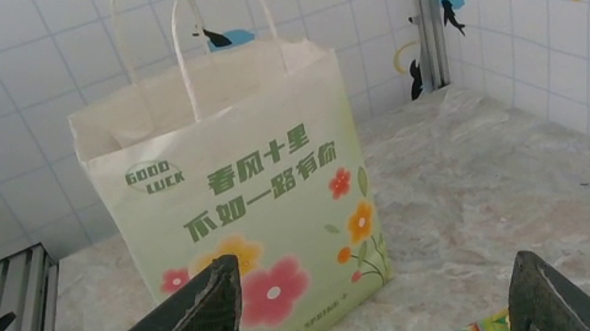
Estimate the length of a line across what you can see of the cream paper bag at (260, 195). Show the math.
True size ≈ 28.8 cm
Edges: (162, 73), (351, 308)
Size in pixels = √((351 - 162)² + (308 - 73)²) = 302 px
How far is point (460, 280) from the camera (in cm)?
49.3
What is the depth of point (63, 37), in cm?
64.7
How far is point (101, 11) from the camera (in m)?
0.661
